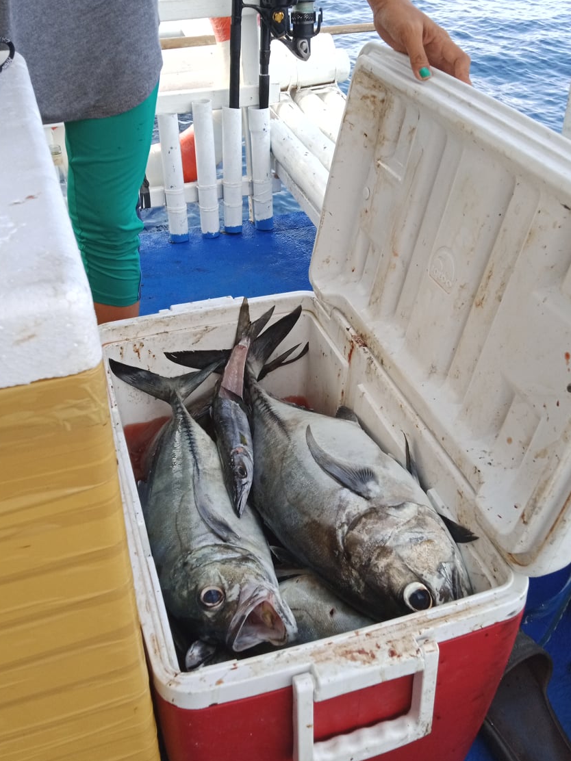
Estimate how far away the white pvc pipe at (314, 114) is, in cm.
419.5
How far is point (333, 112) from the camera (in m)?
4.33
